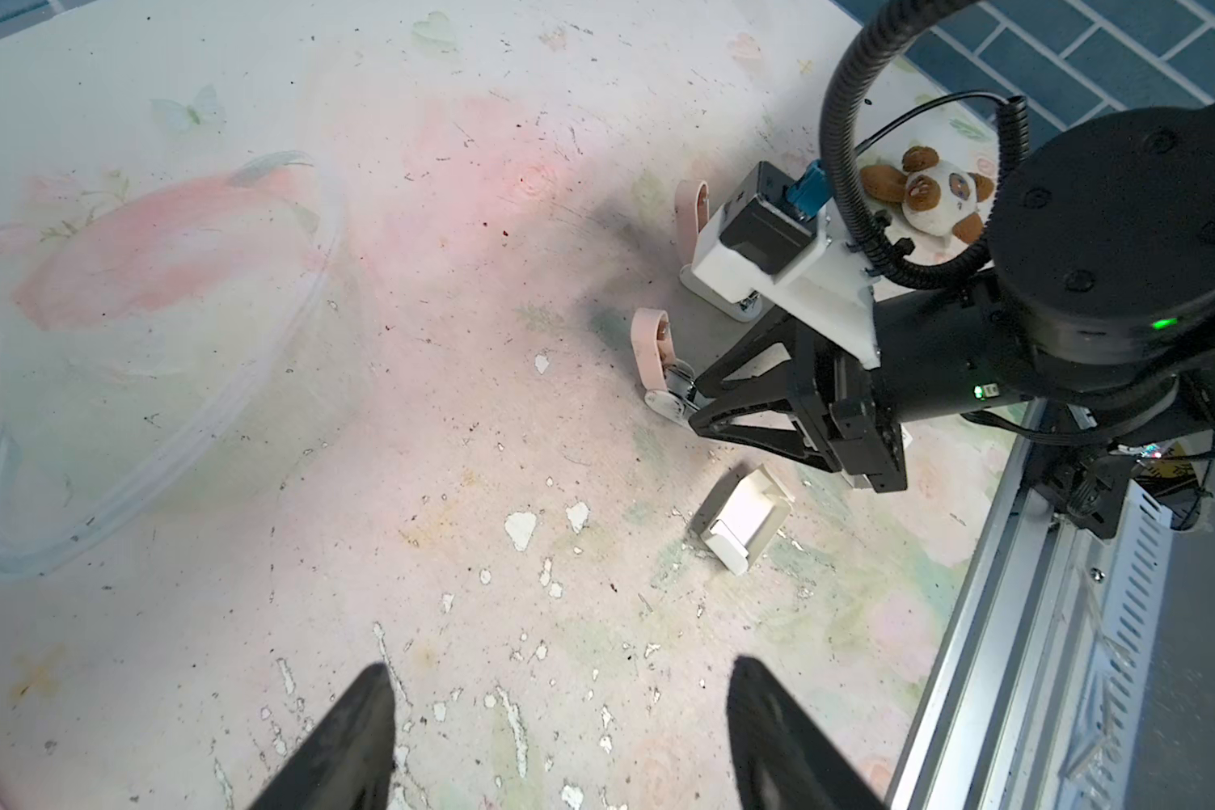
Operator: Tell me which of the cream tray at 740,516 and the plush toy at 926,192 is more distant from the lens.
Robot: the plush toy
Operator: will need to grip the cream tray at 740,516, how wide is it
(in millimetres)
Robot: ~38 millimetres
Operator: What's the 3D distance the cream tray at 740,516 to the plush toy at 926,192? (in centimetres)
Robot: ~32.3 centimetres
